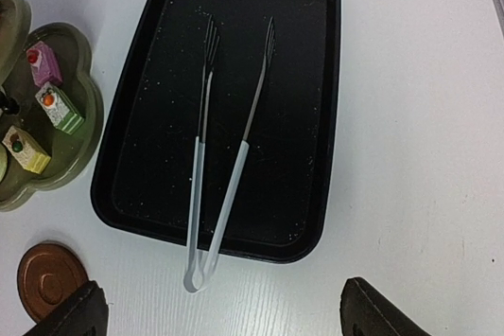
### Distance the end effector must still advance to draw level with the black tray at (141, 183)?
roughly 0.226 meters

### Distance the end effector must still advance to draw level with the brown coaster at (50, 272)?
roughly 0.162 meters

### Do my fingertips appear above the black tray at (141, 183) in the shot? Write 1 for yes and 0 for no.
0

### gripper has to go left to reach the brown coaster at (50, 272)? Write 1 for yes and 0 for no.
1

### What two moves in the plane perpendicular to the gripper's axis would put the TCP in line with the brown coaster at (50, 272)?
0.206 meters left, 0.201 meters down

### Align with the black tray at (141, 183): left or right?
left

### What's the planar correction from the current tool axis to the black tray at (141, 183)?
0.089 meters left, 0.111 meters down

